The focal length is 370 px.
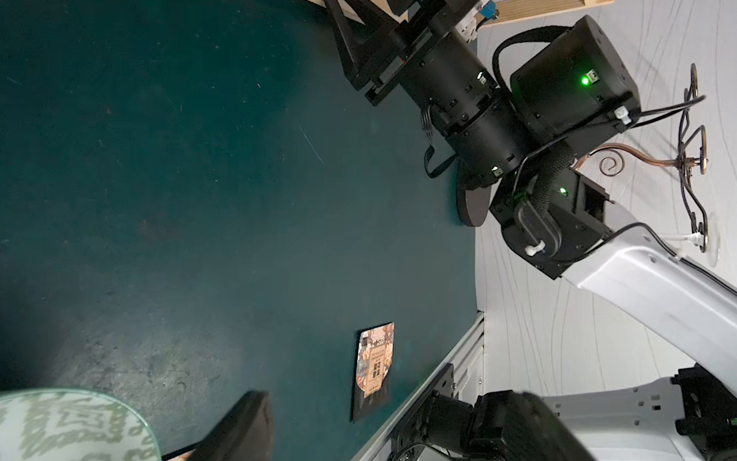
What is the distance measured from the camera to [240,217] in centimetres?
27.5

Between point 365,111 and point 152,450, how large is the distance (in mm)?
317

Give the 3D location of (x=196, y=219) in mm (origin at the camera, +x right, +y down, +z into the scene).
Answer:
(-110, -7, 248)

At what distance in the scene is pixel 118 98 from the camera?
20.4 cm

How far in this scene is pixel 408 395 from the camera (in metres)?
0.529

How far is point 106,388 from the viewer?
0.215 meters

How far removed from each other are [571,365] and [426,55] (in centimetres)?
72.3

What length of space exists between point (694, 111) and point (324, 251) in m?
0.653

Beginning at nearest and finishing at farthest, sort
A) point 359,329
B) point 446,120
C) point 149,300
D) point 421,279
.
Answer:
point 149,300 < point 446,120 < point 359,329 < point 421,279

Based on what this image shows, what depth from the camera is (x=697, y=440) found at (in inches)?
12.57

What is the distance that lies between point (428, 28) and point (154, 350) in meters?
0.251

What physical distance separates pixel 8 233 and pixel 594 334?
82.3 centimetres

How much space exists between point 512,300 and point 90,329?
0.739 metres

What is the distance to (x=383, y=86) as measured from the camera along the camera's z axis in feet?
0.847

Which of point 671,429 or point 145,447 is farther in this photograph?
point 671,429

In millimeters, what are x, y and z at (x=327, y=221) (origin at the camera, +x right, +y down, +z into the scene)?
(-37, -9, 357)

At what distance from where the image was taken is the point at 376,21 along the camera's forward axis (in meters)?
0.279

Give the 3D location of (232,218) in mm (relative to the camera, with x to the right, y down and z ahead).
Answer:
(-95, -9, 270)

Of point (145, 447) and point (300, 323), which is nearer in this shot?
point (145, 447)

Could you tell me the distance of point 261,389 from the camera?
307 millimetres

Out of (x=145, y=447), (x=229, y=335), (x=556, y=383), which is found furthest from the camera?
(x=556, y=383)

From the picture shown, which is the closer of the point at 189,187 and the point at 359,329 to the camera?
the point at 189,187

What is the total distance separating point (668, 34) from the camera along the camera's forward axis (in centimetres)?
57.4
